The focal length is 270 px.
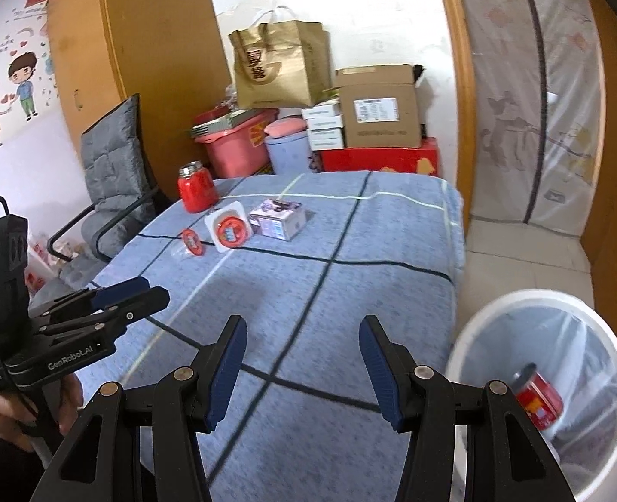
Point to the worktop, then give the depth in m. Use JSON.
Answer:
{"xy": [389, 311], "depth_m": 0.242}

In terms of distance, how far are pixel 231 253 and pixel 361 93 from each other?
63.0 centimetres

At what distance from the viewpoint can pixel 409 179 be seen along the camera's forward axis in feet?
1.506

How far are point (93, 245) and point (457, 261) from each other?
0.690 m

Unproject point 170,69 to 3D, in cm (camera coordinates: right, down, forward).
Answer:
(-50.6, -68.2, 71.1)

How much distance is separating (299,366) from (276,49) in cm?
83.4

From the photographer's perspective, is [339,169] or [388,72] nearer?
[388,72]

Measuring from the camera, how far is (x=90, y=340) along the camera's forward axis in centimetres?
10.5

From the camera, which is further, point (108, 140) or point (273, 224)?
point (108, 140)

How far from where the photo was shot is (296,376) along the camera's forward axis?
208mm

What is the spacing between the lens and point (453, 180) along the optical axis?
2.891 ft

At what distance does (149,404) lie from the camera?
60mm

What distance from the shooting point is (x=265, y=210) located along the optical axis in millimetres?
391

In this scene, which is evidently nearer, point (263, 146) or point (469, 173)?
point (469, 173)

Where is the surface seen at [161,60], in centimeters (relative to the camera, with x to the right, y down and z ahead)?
(-52.8, -70.1, 66.8)

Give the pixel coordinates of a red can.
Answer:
(537, 401)

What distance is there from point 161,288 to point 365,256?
0.228 metres

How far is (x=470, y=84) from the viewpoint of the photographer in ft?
2.051

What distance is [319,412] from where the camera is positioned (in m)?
0.176
